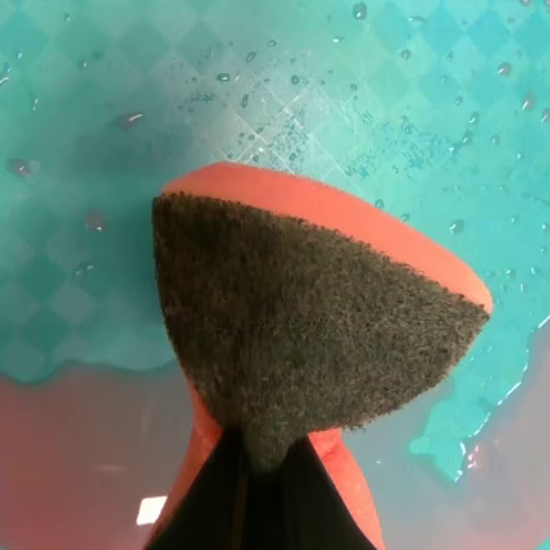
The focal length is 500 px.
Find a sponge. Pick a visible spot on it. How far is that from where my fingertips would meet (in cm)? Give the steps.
Where the fingertips would meet: pixel (256, 452), depth ≈ 9.5 cm
Sponge: pixel (326, 312), depth ≈ 7.6 cm
Forward = object depth - fingertip depth = 7.6 - 9.5 = -1.9 cm
Right of the fingertips ≈ 1.1 cm
Down from the fingertips ≈ -2.8 cm
Total distance = sqrt(forward^2 + right^2 + down^2) = sqrt((-1.9)^2 + 1.1^2 + (-2.8)^2) = 3.6 cm
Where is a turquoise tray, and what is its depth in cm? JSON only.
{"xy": [54, 101], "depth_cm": 15.1}
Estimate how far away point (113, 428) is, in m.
0.174
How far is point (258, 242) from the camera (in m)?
0.076
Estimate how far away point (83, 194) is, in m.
0.158
